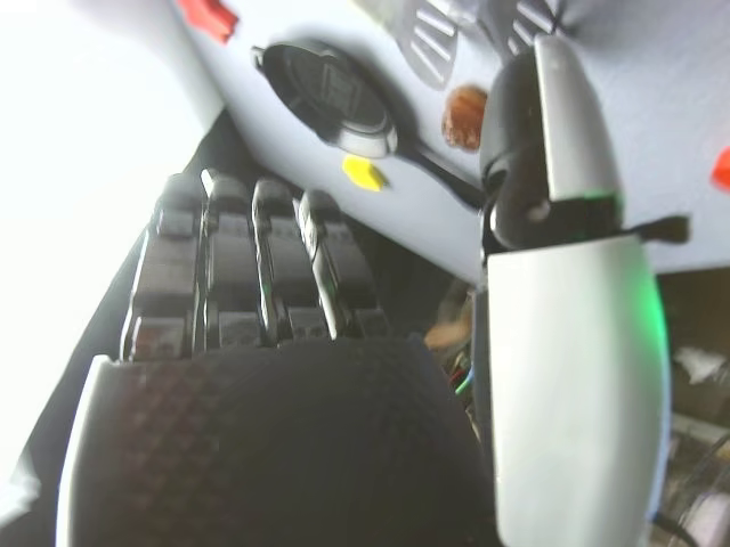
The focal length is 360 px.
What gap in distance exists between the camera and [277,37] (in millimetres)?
372

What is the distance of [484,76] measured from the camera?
26.5 centimetres

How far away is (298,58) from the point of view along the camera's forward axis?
1.223 ft

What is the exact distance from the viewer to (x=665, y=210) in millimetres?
298

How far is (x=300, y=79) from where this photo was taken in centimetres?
40.4

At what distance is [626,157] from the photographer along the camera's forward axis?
268 mm

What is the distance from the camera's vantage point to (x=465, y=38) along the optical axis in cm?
24.0

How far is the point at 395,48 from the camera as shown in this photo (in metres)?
0.29

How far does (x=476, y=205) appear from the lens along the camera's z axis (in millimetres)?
428
